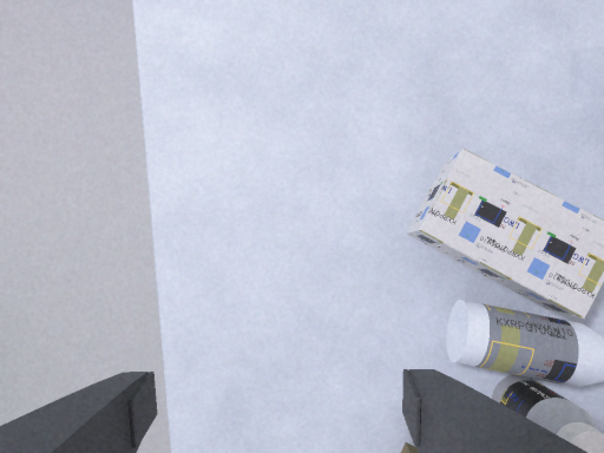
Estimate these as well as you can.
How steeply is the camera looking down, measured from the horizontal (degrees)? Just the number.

85

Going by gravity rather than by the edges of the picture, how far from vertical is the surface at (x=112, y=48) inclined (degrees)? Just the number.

90

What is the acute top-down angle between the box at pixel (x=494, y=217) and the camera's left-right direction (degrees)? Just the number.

29

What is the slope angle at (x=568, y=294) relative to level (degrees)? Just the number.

0

